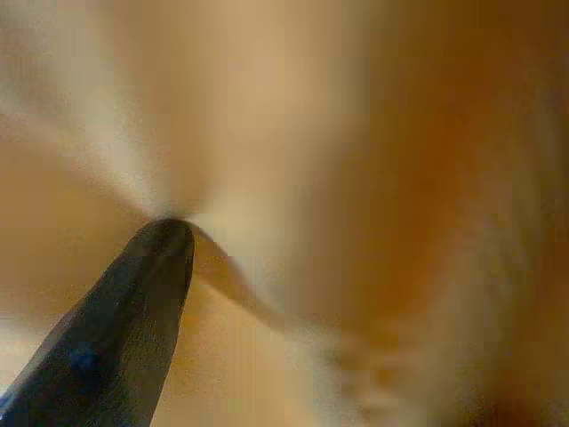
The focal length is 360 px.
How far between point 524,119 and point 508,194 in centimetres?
2.1

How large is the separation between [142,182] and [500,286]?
95 mm

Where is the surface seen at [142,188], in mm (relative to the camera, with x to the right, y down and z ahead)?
(-32, -6, 80)

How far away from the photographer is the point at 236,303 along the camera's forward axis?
9.7cm

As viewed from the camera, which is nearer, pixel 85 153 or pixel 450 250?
pixel 85 153

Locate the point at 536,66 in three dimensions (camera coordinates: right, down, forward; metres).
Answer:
(0.048, -0.028, 0.070)

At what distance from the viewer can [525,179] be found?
3.20 inches

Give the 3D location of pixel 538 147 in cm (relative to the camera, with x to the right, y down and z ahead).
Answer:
(5.3, -1.4, 7.6)

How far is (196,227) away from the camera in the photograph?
9.1cm

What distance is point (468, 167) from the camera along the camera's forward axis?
0.09 meters

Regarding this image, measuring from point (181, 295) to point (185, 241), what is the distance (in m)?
0.01

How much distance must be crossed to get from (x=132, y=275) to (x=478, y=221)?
83 millimetres

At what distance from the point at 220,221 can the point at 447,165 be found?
0.06 meters

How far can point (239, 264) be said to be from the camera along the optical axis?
0.307 ft

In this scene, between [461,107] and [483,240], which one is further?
[483,240]

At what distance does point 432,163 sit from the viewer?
90 millimetres

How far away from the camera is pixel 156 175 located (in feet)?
0.26

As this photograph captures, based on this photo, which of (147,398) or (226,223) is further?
(226,223)

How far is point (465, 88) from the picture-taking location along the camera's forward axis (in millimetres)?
70

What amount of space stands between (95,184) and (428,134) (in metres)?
0.08

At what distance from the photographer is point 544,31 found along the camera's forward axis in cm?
7.0
